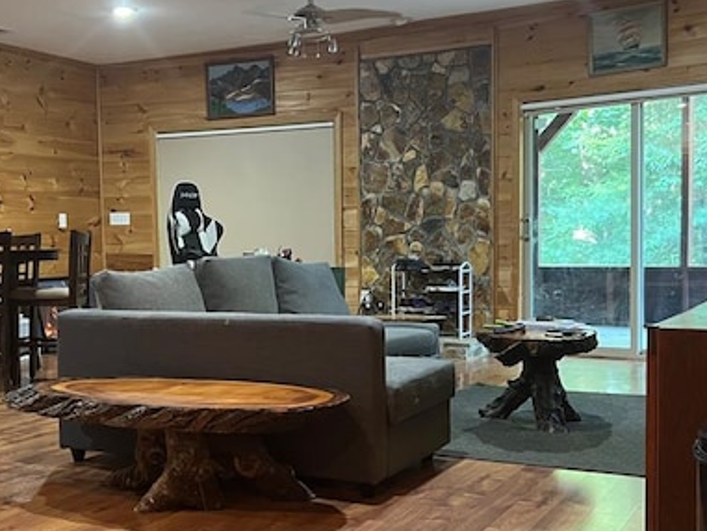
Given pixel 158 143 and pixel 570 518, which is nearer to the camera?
pixel 570 518

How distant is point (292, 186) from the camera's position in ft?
27.2

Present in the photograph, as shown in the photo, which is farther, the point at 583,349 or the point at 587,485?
the point at 583,349

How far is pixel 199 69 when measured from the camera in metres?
8.56

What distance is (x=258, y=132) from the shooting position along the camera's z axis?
837 cm

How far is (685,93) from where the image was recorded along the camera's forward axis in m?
6.85

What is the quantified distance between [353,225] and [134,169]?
2445mm

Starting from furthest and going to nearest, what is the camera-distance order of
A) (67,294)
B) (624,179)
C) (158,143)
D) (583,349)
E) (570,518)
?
(158,143)
(624,179)
(67,294)
(583,349)
(570,518)

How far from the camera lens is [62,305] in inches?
235

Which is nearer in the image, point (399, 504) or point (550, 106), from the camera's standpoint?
point (399, 504)

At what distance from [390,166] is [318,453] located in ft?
15.4

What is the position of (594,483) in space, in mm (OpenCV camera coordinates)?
(954, 869, 3593)

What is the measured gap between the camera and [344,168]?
8008 millimetres

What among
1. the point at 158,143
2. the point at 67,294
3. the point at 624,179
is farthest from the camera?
the point at 158,143

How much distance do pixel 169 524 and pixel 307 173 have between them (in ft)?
17.9

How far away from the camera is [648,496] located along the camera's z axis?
197 centimetres

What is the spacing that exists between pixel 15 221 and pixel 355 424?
5.59m

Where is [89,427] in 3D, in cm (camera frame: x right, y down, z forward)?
(-116, 71, 378)

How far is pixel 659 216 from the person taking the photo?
7.10 m

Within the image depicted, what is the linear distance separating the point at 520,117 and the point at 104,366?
15.1 ft

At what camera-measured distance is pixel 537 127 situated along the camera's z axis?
7.44 m

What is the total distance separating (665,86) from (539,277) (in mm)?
1738

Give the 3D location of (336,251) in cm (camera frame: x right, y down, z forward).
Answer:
(-16, -12, 807)
